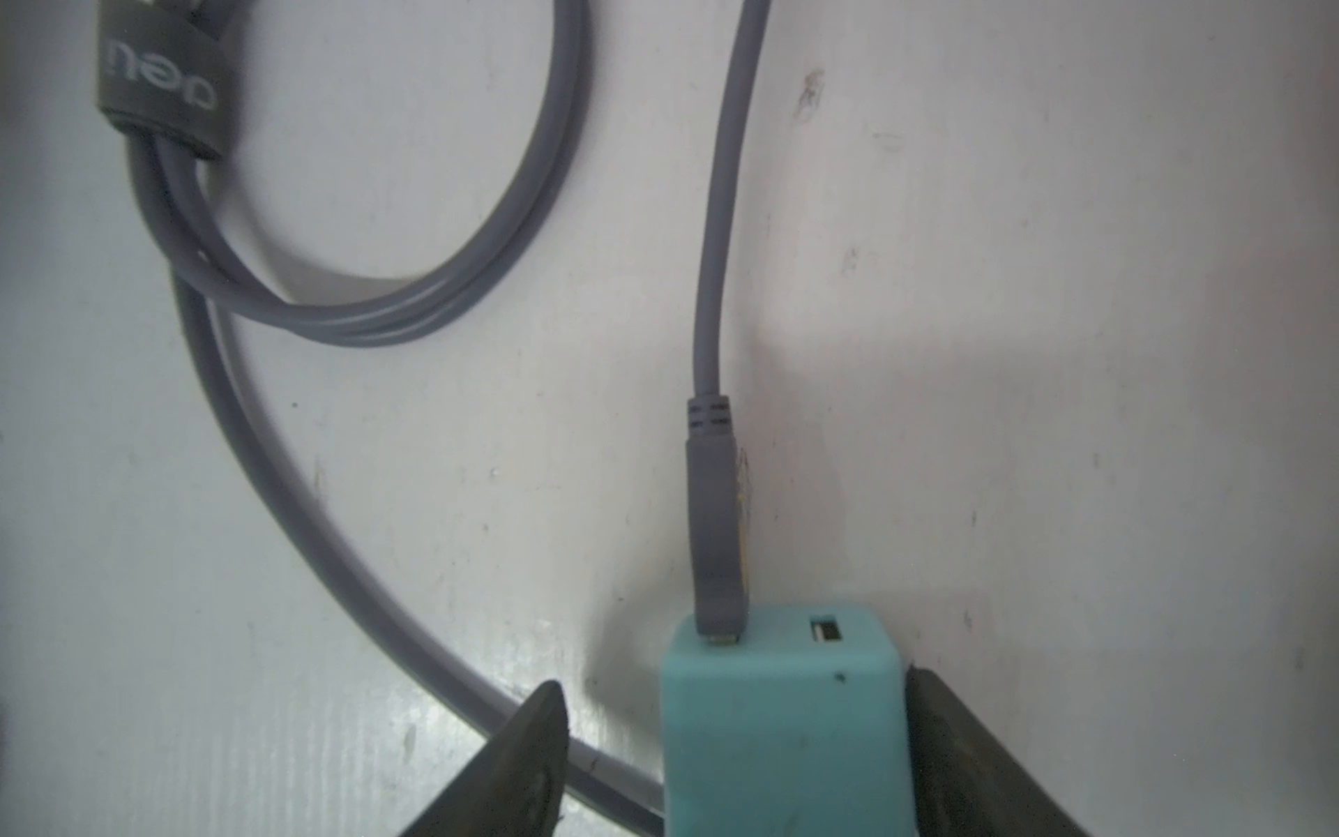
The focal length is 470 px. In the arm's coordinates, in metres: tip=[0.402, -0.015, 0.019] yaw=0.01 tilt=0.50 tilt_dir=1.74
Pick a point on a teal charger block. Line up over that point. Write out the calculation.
Teal charger block: at (782, 741)
Spot straight below the gripper: (721, 704)
Gap right in the image ≈ 0.010 m
Gap up in the image ≈ 0.006 m, ignoring height (the point only appears below the landing spot because of the viewpoint)
Image right, in the arm's axes = (cos(yaw), sin(yaw)) = (cos(0.01), sin(0.01)) = (1.000, 0.010)
Image up, in the arm's axes = (-sin(yaw), cos(yaw)) = (-0.010, 1.000)
Move = gap right · image right + gap up · image up = 0.010 · (1.000, 0.010) + 0.006 · (-0.010, 1.000) = (0.010, 0.006) m
New position = tip + move = (0.402, -0.015) + (0.010, 0.006) = (0.412, -0.009) m
Length of the move = √(0.010² + 0.006²) = 0.012 m
Already lined up (within 0.02 m)? 0.012 < 0.02, so yes
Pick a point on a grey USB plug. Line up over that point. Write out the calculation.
Grey USB plug: at (713, 507)
Spot straight below the gripper: (721, 704)
Gap right in the image ≈ -0.001 m
Gap up in the image ≈ 0.039 m
Image right, in the arm's axes = (cos(yaw), sin(yaw)) = (cos(0.01), sin(0.01)) = (1.000, 0.010)
Image up, in the arm's axes = (-sin(yaw), cos(yaw)) = (-0.010, 1.000)
Move = gap right · image right + gap up · image up = -0.001 · (1.000, 0.010) + 0.039 · (-0.010, 1.000) = (-0.001, 0.039) m
New position = tip + move = (0.402, -0.015) + (-0.001, 0.039) = (0.401, 0.024) m
Length of the move = √((-0.001)² + 0.039²) = 0.039 m
Already lined up (within 0.02 m)? 0.039 ≥ 0.02, so no
